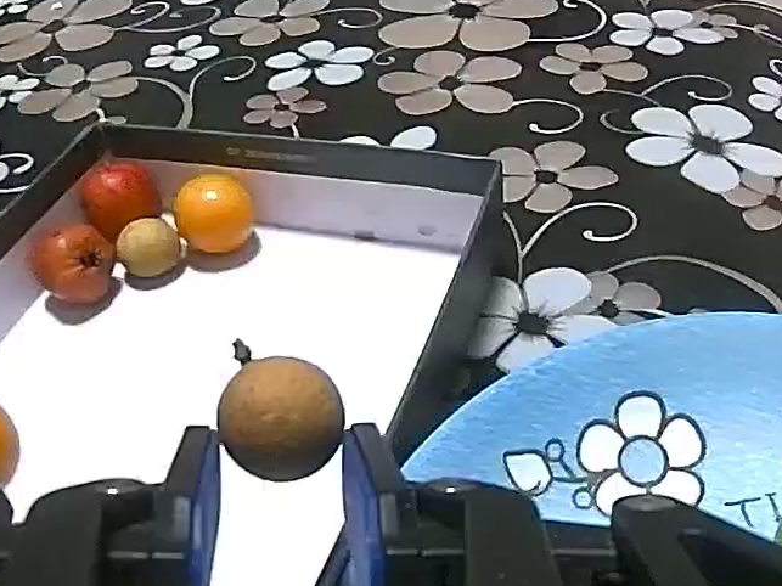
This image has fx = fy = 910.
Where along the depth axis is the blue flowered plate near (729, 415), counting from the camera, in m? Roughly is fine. 0.24 m
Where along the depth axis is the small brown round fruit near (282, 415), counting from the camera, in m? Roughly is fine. 0.14 m
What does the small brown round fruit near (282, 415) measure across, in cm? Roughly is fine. 2 cm
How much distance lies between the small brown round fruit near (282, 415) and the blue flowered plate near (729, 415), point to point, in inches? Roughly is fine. 6 in
